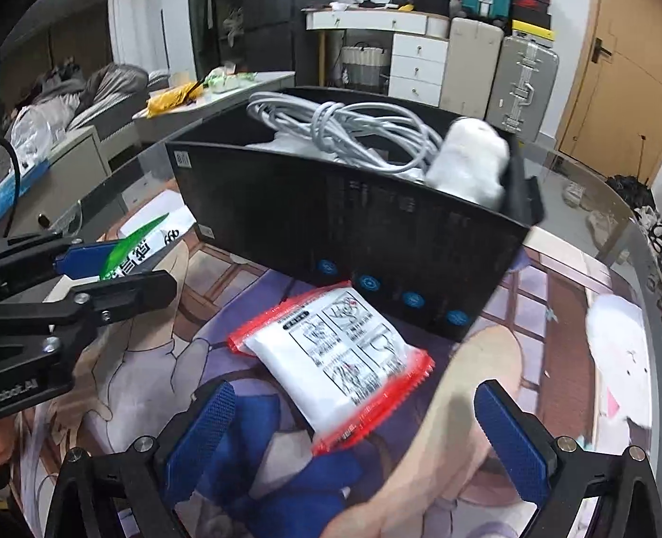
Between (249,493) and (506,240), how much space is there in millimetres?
132

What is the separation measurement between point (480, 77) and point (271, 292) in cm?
183.1

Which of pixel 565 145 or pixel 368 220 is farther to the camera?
pixel 565 145

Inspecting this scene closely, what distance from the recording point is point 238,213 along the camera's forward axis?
0.14 m

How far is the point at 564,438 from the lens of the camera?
0.05 m

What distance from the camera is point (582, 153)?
1.44 m

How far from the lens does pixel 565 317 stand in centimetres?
13.6

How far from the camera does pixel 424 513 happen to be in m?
0.08

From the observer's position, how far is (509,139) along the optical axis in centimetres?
14.4

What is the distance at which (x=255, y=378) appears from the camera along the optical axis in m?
0.12

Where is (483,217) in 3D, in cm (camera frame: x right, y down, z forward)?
(4.7, -1.7, 8.2)

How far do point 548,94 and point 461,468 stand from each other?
73.07 inches

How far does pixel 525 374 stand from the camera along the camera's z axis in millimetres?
114

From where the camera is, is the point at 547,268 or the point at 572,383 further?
the point at 547,268

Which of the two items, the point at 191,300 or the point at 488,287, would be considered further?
the point at 191,300

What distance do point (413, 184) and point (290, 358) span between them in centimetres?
7.2

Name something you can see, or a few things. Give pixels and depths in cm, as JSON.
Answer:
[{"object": "printed mat", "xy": [508, 367], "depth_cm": 11.8}, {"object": "box", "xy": [341, 230], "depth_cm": 11.6}, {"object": "red-edged white packet", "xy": [337, 358], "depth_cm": 10.0}]

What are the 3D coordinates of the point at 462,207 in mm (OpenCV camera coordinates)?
(41, -20, 84)
